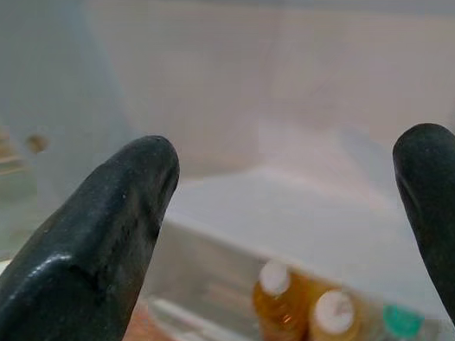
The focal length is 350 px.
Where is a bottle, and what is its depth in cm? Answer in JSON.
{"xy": [280, 305], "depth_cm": 37.6}
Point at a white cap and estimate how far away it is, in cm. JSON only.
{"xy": [334, 312], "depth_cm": 35.0}
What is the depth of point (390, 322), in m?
0.31
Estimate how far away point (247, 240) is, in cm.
26.4
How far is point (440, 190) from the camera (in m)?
0.08
